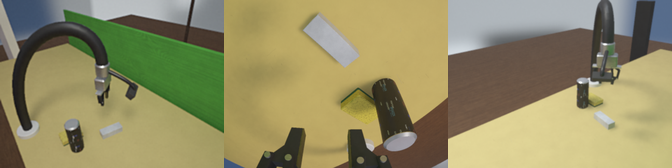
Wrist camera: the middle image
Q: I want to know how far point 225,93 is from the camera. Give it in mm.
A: 317 mm.
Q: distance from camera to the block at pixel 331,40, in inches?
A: 8.0 in.
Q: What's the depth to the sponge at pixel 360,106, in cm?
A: 28.9 cm.
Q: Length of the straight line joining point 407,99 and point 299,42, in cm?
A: 26.5 cm.
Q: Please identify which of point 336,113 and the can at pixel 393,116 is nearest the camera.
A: The can at pixel 393,116.
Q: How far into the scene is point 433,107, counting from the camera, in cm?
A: 32.5 cm.
